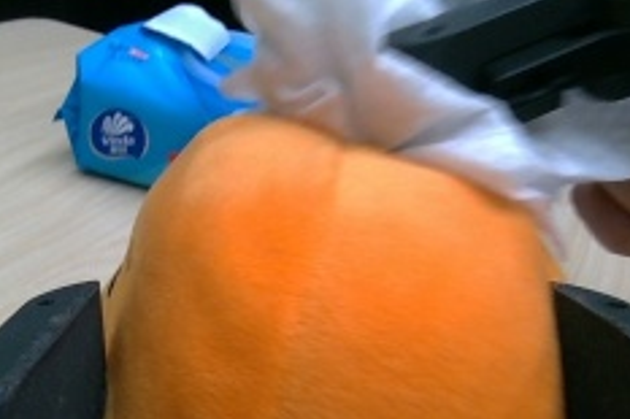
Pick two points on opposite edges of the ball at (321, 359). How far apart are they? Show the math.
Actual size ≈ 6.7 cm
Endpoints: (106, 359), (558, 359)
Apparent size = 558 - 106 = 452 px
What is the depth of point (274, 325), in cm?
8.8
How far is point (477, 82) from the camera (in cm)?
10.4
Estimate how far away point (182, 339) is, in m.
0.093
